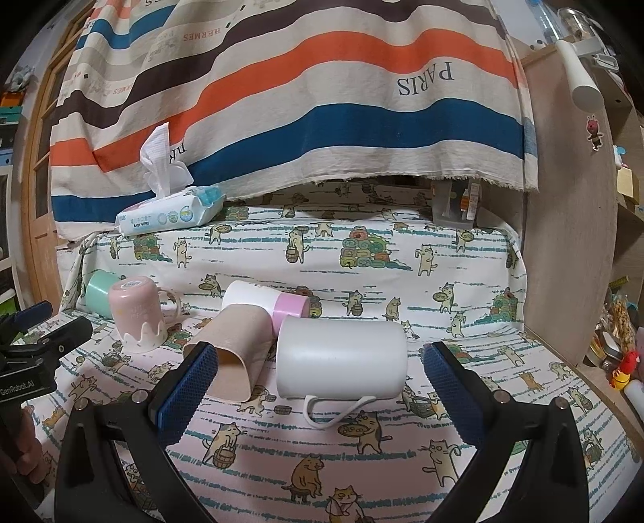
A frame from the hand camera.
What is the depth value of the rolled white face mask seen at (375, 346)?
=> not visible
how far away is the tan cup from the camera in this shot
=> approx. 0.201 meters
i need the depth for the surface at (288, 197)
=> approx. 0.505 meters
